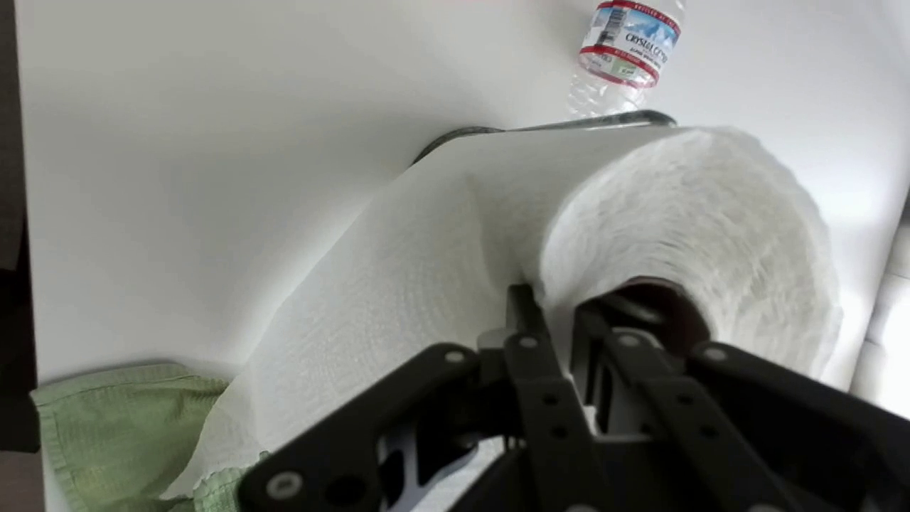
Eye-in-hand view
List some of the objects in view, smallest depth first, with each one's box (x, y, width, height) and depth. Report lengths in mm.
clear plastic water bottle: [568, 0, 117, 119]; 392 mm
green cloth: [31, 364, 212, 148]; 413 mm

